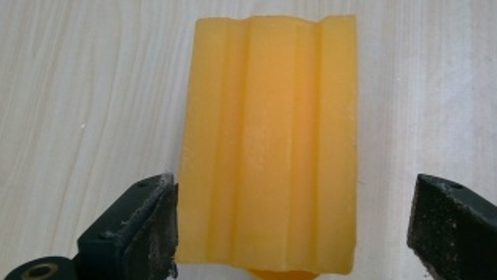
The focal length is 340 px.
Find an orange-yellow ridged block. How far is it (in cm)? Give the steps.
Location: (268, 175)
Edges: (183, 150), (355, 152)
Apparent size = sqrt((355 - 183)^2 + (152 - 150)^2) = 172 px
Actual size ≈ 6.8 cm
Distance = focal length * actual size / apparent size = 340 * 6.8 / 172 = 13.4 cm
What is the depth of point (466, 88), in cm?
21.9
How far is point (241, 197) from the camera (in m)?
0.130
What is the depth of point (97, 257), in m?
0.064
